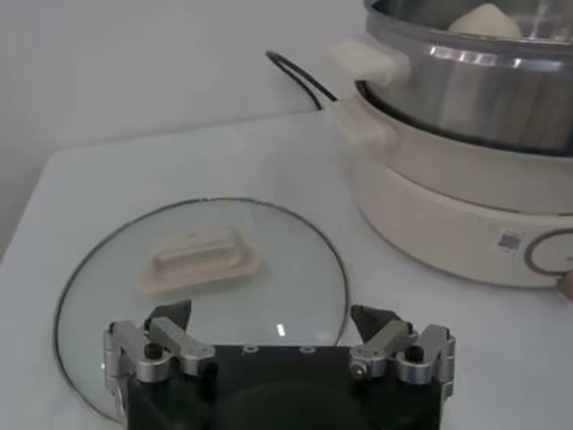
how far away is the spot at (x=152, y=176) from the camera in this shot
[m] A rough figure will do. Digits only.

0.55

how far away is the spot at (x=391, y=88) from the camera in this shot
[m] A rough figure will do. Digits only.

0.35

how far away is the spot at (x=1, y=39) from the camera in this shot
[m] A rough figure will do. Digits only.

0.50

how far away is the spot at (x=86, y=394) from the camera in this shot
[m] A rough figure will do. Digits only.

0.30

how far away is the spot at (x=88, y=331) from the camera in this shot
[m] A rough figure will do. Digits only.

0.35

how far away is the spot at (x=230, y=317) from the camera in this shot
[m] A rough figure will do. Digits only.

0.36

